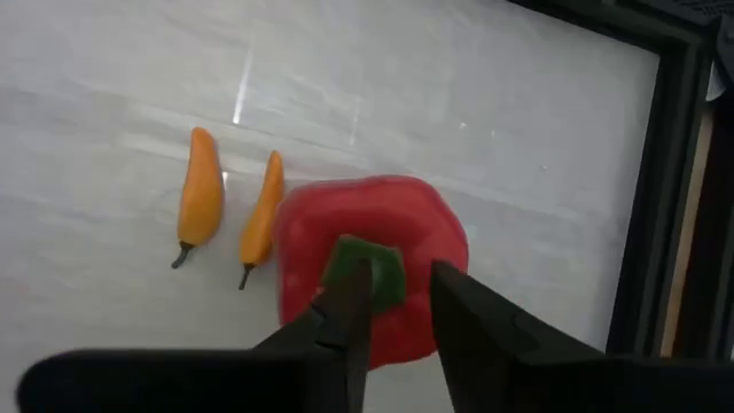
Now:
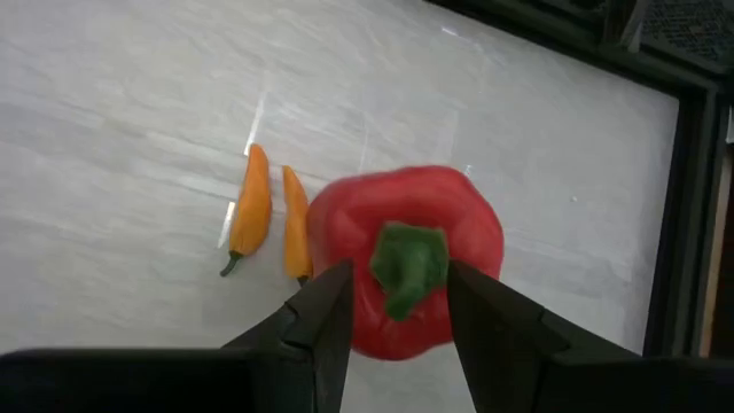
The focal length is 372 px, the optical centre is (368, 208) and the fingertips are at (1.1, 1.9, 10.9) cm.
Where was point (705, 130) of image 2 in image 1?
[685, 86]
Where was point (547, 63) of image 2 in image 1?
[531, 24]
